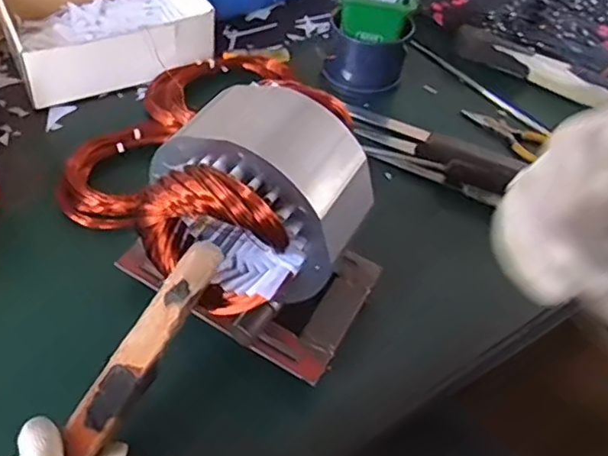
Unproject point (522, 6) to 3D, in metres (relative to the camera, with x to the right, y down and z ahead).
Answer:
(0.300, -0.312, 0.895)

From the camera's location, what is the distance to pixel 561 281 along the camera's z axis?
267mm

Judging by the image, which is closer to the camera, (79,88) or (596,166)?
(596,166)

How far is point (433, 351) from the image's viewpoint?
2.061 ft

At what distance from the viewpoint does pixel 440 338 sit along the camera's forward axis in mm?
632

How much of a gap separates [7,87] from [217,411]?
48.9cm

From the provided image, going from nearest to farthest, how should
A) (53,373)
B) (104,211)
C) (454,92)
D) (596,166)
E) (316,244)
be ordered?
(596,166) < (316,244) < (53,373) < (104,211) < (454,92)

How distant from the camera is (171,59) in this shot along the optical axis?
0.736 m

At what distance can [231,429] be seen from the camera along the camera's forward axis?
1.656 ft

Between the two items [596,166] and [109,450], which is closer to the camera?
[596,166]

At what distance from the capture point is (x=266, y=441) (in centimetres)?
51.2

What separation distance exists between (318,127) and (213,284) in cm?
14.2

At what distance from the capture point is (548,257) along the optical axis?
0.848ft

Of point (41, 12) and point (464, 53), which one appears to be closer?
point (41, 12)

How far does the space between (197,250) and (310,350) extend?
12.4 cm

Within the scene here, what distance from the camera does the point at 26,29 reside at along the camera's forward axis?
747 millimetres

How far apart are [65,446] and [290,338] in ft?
0.624

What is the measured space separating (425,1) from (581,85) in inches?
9.65

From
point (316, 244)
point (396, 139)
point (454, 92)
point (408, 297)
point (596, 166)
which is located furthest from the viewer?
point (454, 92)

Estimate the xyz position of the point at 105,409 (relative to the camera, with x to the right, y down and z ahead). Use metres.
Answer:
(-0.132, 0.119, 0.389)

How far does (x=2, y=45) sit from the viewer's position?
754mm

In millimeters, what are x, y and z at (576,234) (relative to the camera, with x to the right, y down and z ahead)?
(96, 2, 238)

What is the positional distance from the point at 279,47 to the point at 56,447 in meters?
0.608
